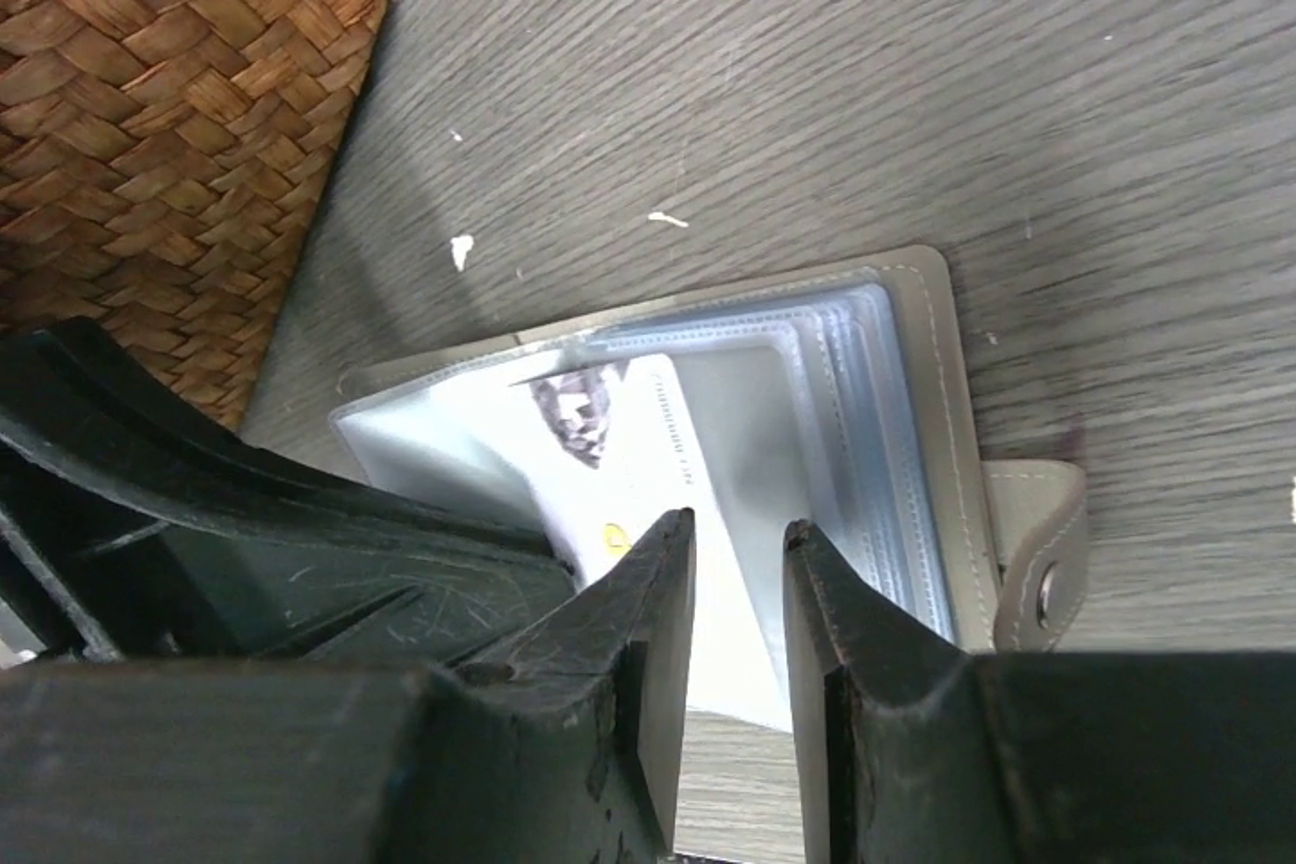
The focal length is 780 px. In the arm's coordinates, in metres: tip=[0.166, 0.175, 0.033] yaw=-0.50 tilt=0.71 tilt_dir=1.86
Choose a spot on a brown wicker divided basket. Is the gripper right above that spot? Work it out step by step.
Brown wicker divided basket: at (175, 103)
Going straight down, the gripper lands at: (756, 519)
Gap right in the image ≈ -0.116 m
Gap up in the image ≈ 0.077 m
Image right, in the arm's axes = (cos(yaw), sin(yaw)) = (cos(-0.50), sin(-0.50)) = (0.878, -0.479)
Image up, in the arm's axes = (-sin(yaw), cos(yaw)) = (0.479, 0.878)
Move = gap right · image right + gap up · image up = -0.116 · (0.878, -0.479) + 0.077 · (0.479, 0.878) = (-0.065, 0.123) m
New position = tip + move = (0.166, 0.175) + (-0.065, 0.123) = (0.101, 0.298) m
Distance to move = √((-0.065)² + 0.123²) = 0.139 m
Lined up (within 0.02 m)? 0.139 ≥ 0.02, so no
